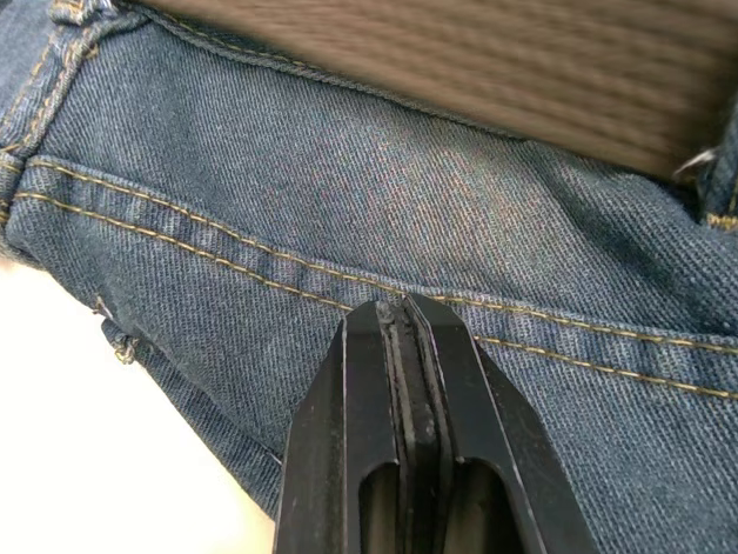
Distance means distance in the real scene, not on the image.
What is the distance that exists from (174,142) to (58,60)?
0.04 meters

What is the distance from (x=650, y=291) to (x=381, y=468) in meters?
0.07

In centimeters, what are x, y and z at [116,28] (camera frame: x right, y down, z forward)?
(-7.1, -7.0, 12.6)

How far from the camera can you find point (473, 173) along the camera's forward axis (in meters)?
0.10

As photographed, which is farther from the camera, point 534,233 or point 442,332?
point 534,233

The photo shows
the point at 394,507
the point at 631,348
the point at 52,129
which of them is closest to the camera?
the point at 394,507

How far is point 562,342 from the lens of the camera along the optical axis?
3.70 inches

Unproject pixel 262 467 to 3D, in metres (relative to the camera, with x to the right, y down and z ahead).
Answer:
(-0.023, 0.041, 0.099)

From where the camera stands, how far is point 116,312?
11.4 cm

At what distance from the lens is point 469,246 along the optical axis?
0.10 meters

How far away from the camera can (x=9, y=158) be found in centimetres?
11.6

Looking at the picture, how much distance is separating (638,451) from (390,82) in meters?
0.09

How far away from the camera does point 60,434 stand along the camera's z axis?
11.7 centimetres

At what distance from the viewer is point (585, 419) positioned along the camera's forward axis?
0.09m

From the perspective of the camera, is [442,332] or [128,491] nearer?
[442,332]

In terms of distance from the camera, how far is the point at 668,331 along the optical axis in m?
0.09

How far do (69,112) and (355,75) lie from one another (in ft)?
0.25

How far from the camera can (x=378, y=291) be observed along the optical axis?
0.10 metres

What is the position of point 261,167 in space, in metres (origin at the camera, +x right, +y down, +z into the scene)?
(-0.026, -0.027, 0.111)

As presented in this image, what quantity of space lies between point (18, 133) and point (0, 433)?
0.258 feet

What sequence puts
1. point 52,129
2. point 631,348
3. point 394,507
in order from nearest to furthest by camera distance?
1. point 394,507
2. point 631,348
3. point 52,129

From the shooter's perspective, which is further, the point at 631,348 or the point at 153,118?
the point at 153,118
